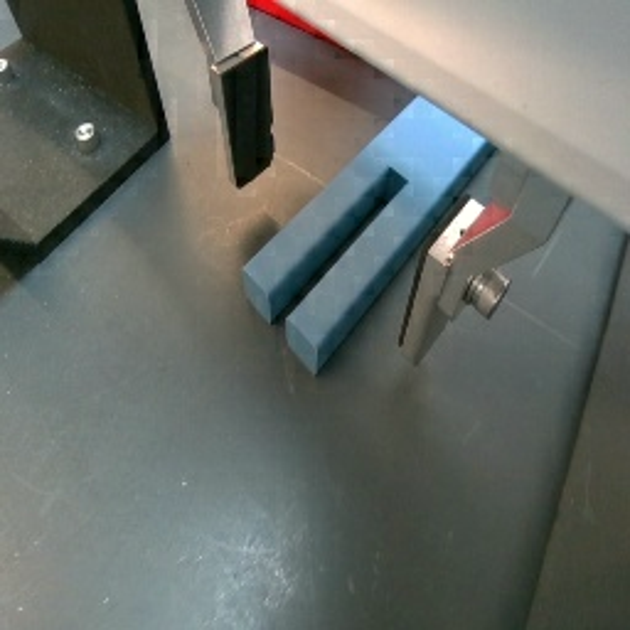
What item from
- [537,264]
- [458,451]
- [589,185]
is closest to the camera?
[589,185]

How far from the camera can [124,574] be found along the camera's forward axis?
4.58 inches

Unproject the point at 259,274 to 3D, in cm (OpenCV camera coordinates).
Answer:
(-1.8, -1.1, 14.6)

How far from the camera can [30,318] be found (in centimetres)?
15.5

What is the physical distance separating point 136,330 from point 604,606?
0.162m

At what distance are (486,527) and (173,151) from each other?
0.188 metres

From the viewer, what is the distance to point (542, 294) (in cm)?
16.2

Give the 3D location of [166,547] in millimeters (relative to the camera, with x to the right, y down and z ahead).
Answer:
(-44, 55, 120)

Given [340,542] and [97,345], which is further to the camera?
[97,345]

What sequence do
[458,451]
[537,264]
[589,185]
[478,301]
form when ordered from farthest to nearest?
[537,264]
[458,451]
[478,301]
[589,185]

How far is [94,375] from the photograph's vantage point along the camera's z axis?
0.145m

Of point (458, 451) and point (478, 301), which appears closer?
point (478, 301)

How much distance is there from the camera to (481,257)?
0.325 feet

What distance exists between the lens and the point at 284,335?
15.3 cm

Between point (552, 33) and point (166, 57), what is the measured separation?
0.235 meters

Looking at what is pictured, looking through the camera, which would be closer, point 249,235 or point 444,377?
point 444,377

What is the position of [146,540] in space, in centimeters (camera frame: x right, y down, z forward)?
(-5.1, 5.4, 12.0)

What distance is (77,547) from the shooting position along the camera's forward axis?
119mm

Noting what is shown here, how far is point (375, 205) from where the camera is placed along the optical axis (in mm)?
176

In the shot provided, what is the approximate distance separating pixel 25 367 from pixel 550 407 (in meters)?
0.198

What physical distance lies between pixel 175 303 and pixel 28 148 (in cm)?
10.6

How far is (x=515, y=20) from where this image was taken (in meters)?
0.060

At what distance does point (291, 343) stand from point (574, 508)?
9.9 cm
